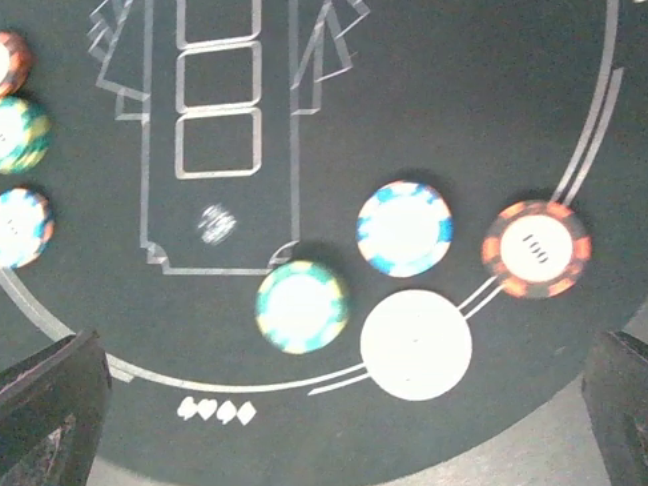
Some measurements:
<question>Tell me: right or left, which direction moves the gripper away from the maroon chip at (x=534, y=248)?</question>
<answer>left</answer>
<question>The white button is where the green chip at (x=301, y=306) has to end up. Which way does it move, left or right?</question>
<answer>right</answer>
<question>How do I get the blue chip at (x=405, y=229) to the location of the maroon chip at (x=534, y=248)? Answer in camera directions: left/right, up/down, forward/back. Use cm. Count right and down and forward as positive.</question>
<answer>[5.2, 0.7, -1.3]</answer>
